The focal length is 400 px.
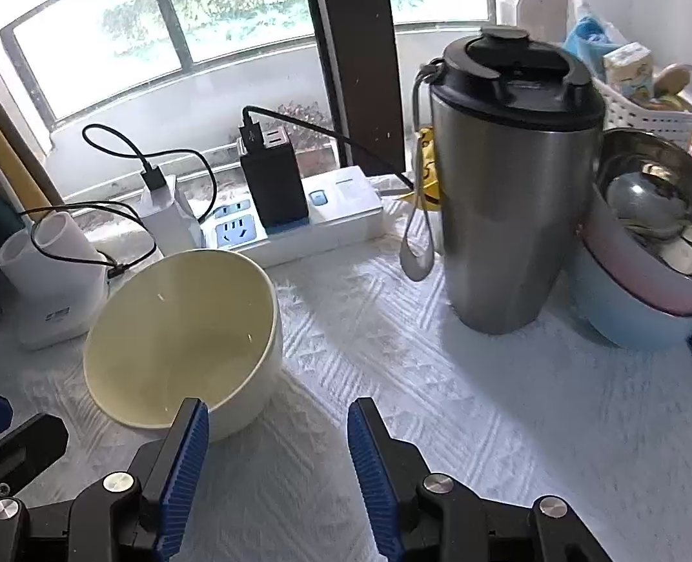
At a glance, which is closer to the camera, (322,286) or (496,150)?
(496,150)

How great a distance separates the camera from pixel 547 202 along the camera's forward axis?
0.544 feet

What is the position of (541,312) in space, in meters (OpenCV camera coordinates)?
(0.137, 0.020, 0.252)

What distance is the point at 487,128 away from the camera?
147 mm

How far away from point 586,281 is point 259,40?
71.19 inches

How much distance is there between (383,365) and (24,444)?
0.20 metres

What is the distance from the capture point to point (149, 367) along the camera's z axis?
23.2cm

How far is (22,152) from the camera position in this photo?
277mm

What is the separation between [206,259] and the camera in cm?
23.1

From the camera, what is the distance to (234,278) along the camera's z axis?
0.749ft

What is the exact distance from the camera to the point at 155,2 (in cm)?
126.0

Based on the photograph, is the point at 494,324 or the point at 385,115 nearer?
the point at 494,324

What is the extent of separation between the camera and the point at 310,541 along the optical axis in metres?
0.17

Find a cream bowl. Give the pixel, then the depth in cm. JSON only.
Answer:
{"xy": [179, 346], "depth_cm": 24.7}

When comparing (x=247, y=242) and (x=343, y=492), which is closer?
(x=343, y=492)

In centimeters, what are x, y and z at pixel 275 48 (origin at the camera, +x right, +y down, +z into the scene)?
(-27.9, -107.1, 157.8)

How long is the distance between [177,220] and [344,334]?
5.49 inches

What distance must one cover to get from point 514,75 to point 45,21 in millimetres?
2016
